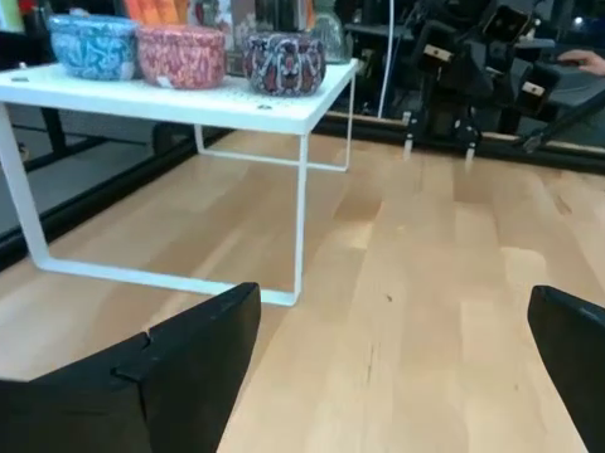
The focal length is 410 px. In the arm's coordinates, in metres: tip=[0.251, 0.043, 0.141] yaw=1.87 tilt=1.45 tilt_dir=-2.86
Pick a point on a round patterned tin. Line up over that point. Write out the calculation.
Round patterned tin: at (282, 55)
Where the gripper would land: below the picture
Offset right in the picture ≈ -0.067 m
Offset up in the picture ≈ 0.224 m
Picture right, in the arm's axes = (cos(yaw), sin(yaw)) = (cos(1.87), sin(1.87)) = (-0.295, 0.956)
Picture up, in the arm's axes = (-sin(yaw), cos(yaw)) = (-0.956, -0.295)
Move = offset right × picture right + offset up × picture up = -0.067 × (-0.295, 0.956) + 0.224 × (-0.956, -0.295) = (-0.194, -0.130) m
Target = tip + move = (0.251, 0.043) + (-0.194, -0.130) = (0.057, -0.087) m
Length of the move = √((-0.194)² + (-0.130)²) = 0.234 m
Lined up before moving (within 0.02 m)? 0.234 ≥ 0.02, so no
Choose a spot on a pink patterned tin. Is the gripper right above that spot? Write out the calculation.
Pink patterned tin: at (182, 49)
Where the gripper would land: below the picture
Offset right in the picture ≈ -0.137 m
Offset up in the picture ≈ 0.220 m
Picture right, in the arm's axes = (cos(yaw), sin(yaw)) = (cos(1.87), sin(1.87)) = (-0.295, 0.956)
Picture up, in the arm's axes = (-sin(yaw), cos(yaw)) = (-0.956, -0.295)
Move = offset right × picture right + offset up × picture up = -0.137 × (-0.295, 0.956) + 0.220 × (-0.956, -0.295) = (-0.170, -0.196) m
Target = tip + move = (0.251, 0.043) + (-0.170, -0.196) = (0.081, -0.153) m
Length of the move = √((-0.170)² + (-0.196)²) = 0.259 m
Lined up (within 0.02 m)? 0.259 ≥ 0.02, so no
